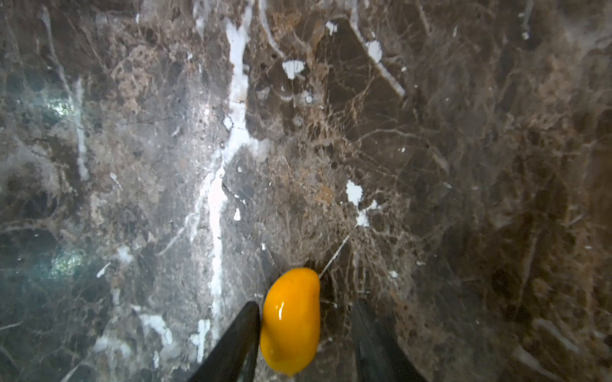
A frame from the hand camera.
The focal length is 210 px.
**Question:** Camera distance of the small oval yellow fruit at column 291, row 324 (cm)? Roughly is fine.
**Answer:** 8 centimeters

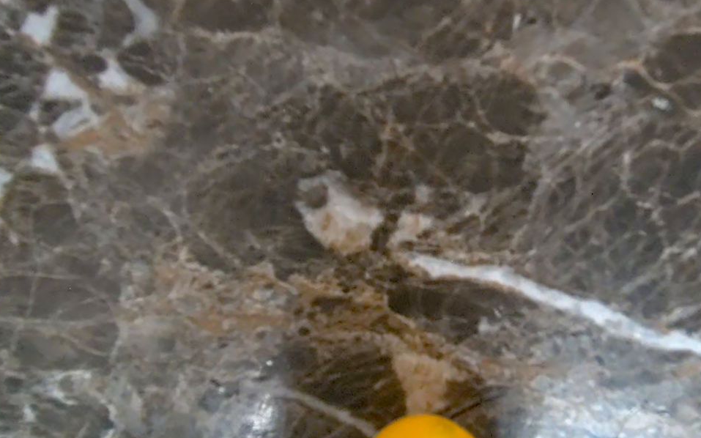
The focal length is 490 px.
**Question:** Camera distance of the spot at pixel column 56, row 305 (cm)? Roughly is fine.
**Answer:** 11 centimeters

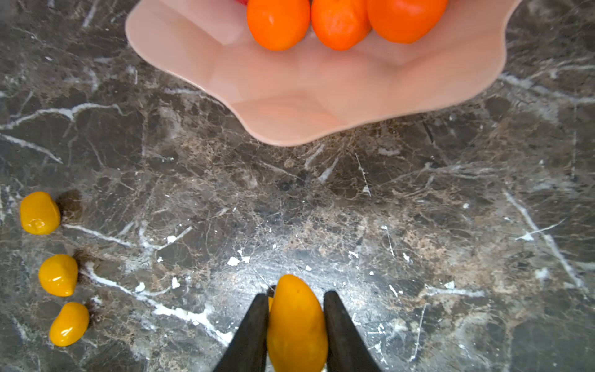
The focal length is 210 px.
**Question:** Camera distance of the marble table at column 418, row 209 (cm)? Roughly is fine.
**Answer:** 16 centimeters

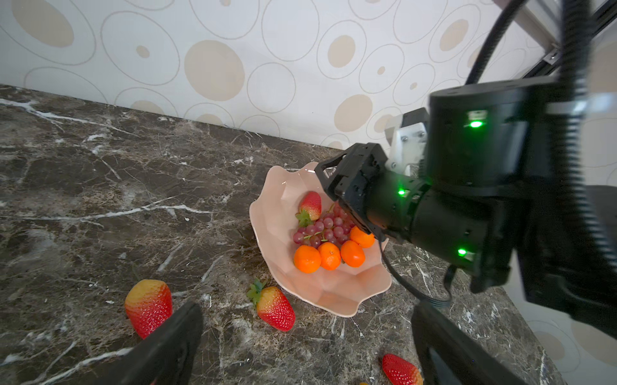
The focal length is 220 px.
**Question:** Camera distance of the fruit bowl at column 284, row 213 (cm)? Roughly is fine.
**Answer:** 39 centimeters

